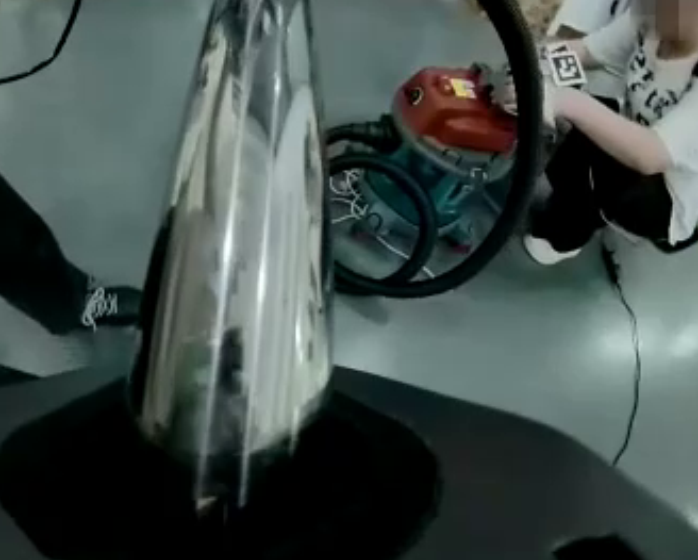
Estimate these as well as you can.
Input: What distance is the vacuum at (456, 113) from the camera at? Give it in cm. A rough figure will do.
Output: 65 centimetres.
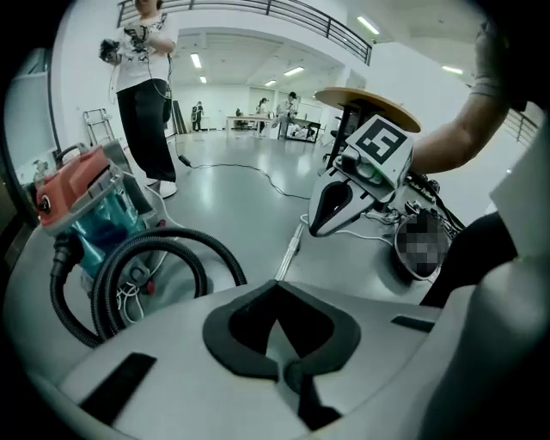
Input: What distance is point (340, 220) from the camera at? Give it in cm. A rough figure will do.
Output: 19 centimetres.
